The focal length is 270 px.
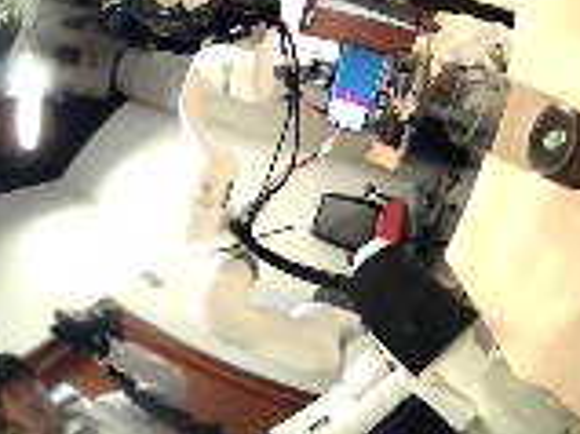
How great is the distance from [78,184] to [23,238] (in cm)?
79.5

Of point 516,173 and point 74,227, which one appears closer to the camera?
point 516,173

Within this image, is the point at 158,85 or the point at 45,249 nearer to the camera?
the point at 45,249

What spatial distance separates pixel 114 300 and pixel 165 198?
3.119ft

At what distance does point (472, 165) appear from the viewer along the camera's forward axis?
184.8 centimetres

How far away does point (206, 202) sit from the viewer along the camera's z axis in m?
0.422

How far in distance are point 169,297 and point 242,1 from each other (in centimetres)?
176.5

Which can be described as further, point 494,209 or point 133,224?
point 133,224

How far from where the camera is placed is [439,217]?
2.181m

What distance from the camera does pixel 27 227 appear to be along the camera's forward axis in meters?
1.506

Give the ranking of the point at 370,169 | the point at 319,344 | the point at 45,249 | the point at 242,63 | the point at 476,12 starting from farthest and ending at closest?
1. the point at 370,169
2. the point at 45,249
3. the point at 476,12
4. the point at 319,344
5. the point at 242,63

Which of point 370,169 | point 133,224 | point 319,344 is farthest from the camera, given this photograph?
point 370,169

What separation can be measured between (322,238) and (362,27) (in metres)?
3.133

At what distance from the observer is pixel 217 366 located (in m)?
1.459

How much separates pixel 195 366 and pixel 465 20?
11.740 feet

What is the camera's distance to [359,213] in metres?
2.334

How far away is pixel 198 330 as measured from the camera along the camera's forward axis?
157.8 cm

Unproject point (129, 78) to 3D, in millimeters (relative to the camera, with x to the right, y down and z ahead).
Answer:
(-1746, -1414, 2404)

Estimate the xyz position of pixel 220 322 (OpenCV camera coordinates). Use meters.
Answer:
(-0.108, 0.176, 0.443)

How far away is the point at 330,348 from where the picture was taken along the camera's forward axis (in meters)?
0.489

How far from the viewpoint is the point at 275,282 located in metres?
1.990

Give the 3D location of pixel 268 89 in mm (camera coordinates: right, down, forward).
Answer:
(-35, -211, 426)

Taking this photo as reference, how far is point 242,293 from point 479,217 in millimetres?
580
